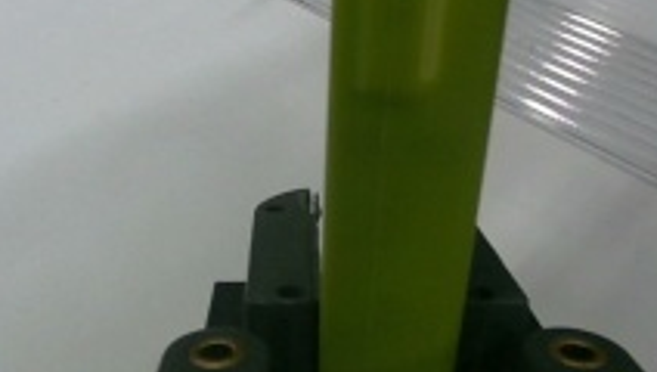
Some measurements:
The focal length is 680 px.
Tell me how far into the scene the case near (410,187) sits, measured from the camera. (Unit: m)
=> 0.065
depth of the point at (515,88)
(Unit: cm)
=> 29.7
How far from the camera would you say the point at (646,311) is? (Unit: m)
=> 0.218
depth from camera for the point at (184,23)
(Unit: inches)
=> 12.4
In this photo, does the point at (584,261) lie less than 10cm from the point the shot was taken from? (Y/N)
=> N
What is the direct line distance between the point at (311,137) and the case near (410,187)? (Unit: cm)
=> 20.1
